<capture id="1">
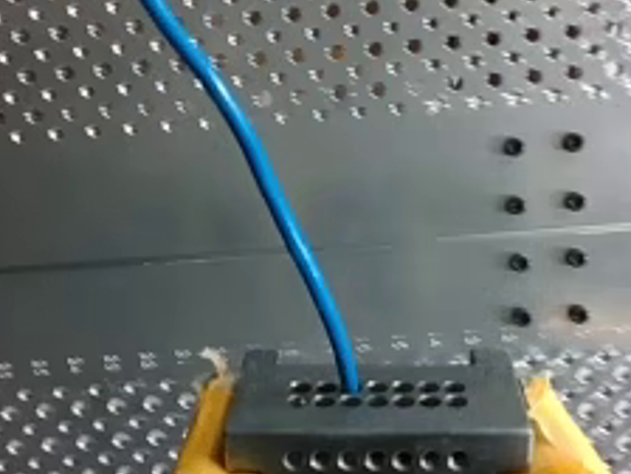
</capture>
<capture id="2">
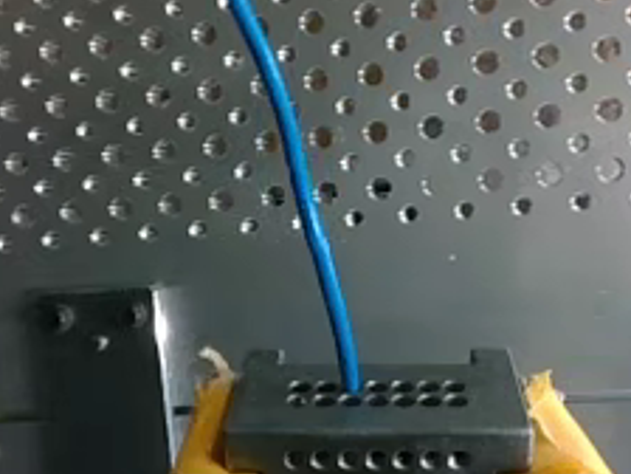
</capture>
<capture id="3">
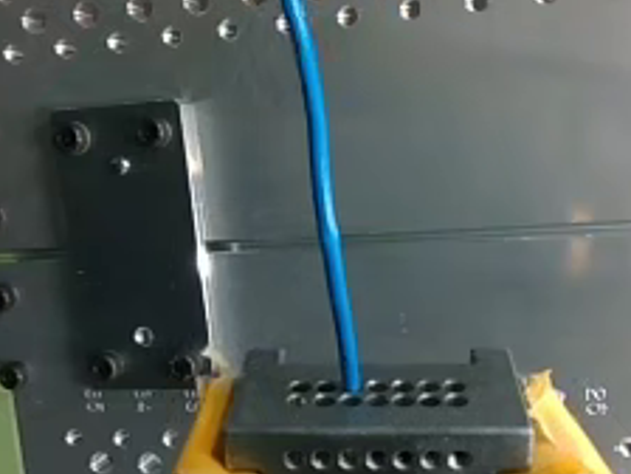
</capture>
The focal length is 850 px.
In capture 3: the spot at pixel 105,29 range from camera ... 0.293 m
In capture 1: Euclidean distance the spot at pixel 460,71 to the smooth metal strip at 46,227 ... 0.235 m
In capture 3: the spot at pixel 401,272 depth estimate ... 0.276 m
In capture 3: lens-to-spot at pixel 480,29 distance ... 0.258 m
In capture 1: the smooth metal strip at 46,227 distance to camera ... 0.467 m
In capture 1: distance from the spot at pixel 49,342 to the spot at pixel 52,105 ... 0.128 m
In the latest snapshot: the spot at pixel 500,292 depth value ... 0.268 m
